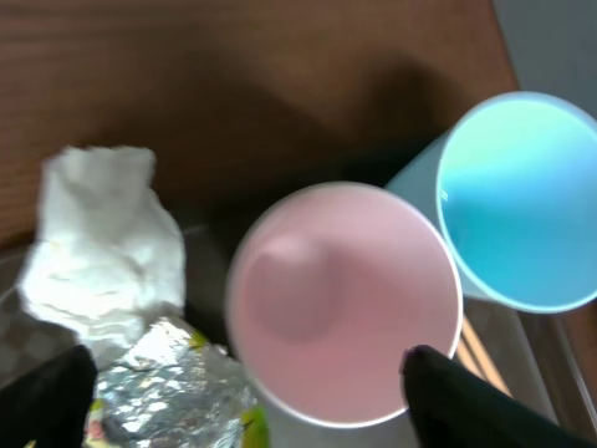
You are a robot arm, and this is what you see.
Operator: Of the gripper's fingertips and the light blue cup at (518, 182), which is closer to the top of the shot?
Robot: the light blue cup at (518, 182)
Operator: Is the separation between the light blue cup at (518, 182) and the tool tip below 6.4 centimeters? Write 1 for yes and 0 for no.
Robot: 0
